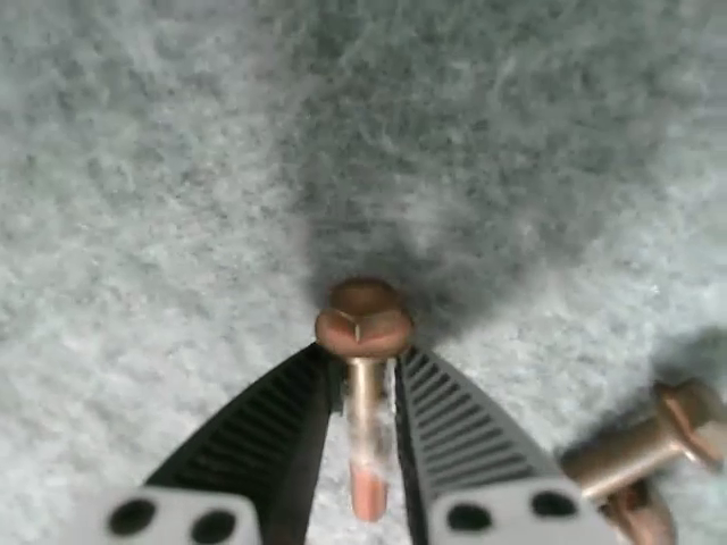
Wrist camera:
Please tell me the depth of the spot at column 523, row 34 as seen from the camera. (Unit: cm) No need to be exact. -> 9 cm
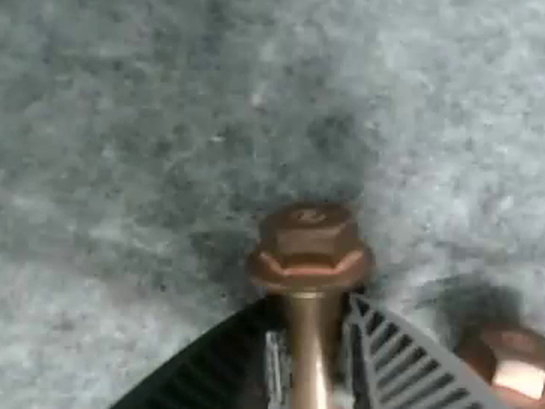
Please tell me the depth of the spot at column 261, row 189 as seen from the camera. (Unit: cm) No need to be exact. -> 11 cm
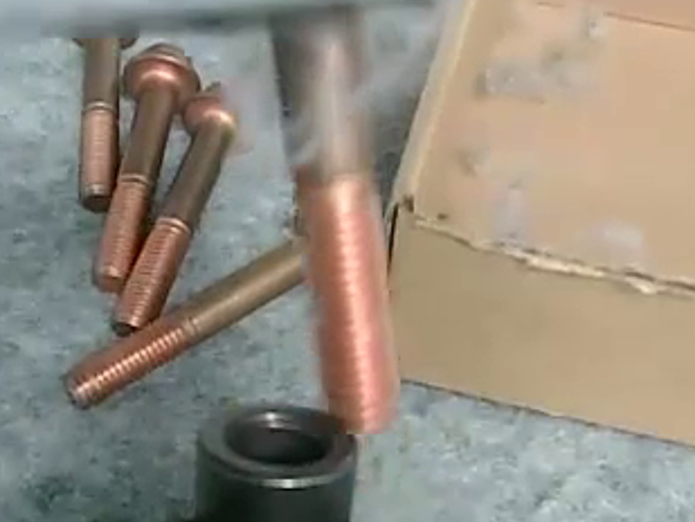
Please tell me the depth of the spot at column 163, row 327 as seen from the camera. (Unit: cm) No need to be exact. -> 22 cm
